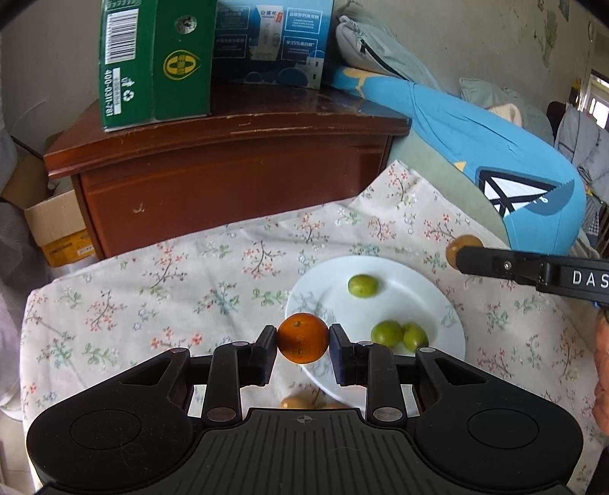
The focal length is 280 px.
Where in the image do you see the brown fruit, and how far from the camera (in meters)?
(457,246), 0.173 meters

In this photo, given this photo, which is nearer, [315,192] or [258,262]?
[258,262]

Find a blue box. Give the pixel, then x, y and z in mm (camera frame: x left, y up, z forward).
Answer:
[270,42], at (66, 413, 412)

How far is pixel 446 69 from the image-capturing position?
2.587 ft

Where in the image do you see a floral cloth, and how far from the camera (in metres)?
[152, 289], 0.294 metres

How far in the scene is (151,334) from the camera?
0.257m

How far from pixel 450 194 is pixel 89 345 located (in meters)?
0.504

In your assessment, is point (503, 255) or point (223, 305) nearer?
point (503, 255)

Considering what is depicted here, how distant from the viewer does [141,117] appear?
0.218 m

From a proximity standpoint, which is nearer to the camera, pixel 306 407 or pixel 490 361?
pixel 306 407

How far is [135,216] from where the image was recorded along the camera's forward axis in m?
0.293

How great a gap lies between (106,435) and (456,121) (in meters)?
0.450

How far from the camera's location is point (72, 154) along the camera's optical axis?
0.194 metres

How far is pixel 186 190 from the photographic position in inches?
12.21

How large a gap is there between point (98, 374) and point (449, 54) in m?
1.285

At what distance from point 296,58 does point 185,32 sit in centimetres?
32.5

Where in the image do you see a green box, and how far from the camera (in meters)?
(152,61), 0.186 meters

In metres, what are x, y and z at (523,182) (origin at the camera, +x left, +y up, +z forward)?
(-0.271, 0.101, 0.268)

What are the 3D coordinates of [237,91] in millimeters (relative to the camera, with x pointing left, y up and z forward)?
(112, 280, 393)

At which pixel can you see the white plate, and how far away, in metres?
(430, 301), 0.330 metres

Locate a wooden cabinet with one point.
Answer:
[228,168]

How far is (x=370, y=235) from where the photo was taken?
428 millimetres

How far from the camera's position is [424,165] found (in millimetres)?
401
